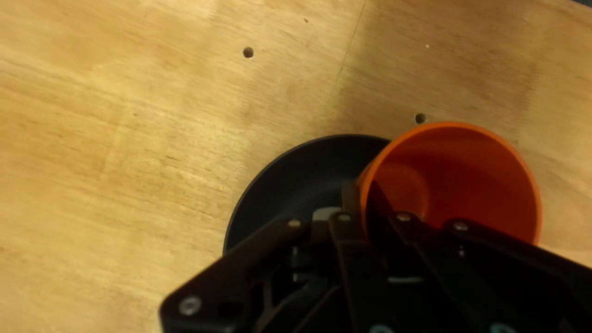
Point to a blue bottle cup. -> The camera can't see the blue bottle cup from here.
Give the depth of the point at (172,177) relative to the camera. A rough figure will do. -> 29 centimeters
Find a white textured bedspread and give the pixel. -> This image doesn't seem to have a white textured bedspread in it.
Point to a bowl, then give the depth in centimeters. -> (291,189), 24 centimeters
